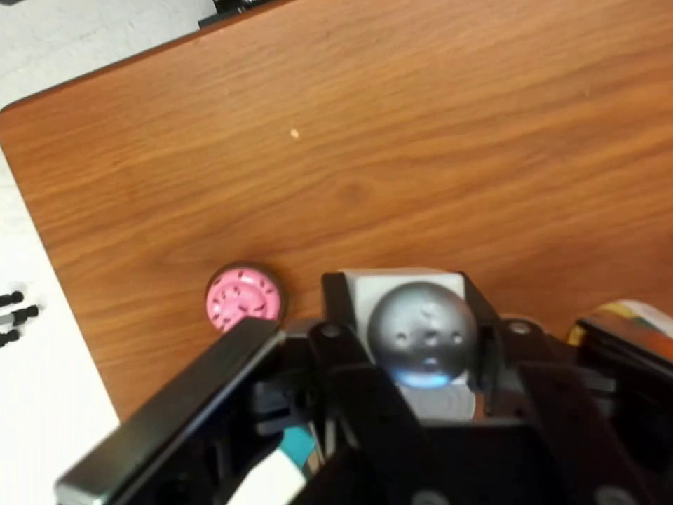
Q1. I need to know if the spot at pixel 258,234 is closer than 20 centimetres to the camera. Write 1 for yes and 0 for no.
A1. 0

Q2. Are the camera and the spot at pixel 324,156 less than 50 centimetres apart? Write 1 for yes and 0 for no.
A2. 1

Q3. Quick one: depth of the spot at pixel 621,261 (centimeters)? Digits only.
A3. 32.9

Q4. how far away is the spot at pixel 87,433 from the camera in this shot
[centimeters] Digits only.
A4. 119.3

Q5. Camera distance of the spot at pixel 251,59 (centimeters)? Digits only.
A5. 31.1

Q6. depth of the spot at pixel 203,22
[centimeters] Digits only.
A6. 97.8

